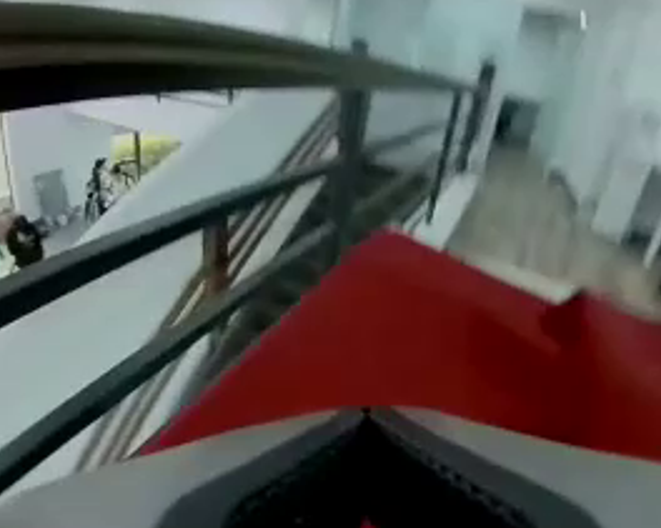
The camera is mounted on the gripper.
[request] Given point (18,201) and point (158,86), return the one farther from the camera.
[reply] point (18,201)
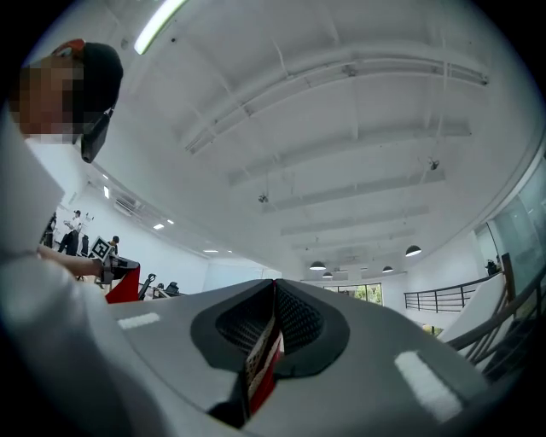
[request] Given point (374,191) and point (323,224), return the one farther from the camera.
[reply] point (323,224)
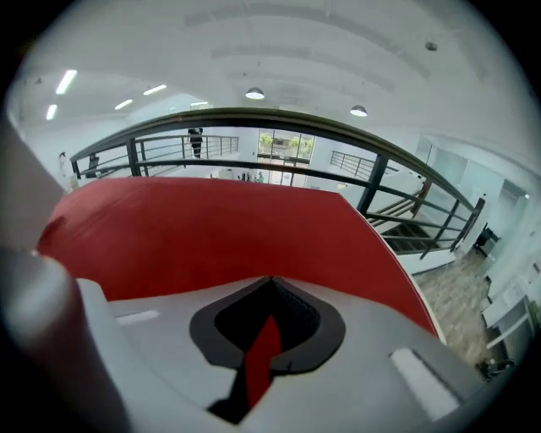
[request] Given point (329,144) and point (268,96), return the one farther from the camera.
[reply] point (329,144)
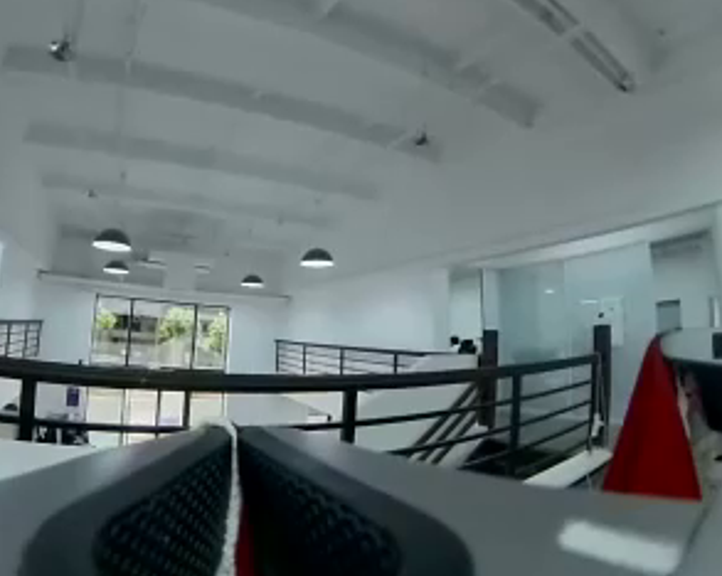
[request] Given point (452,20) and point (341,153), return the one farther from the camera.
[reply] point (341,153)
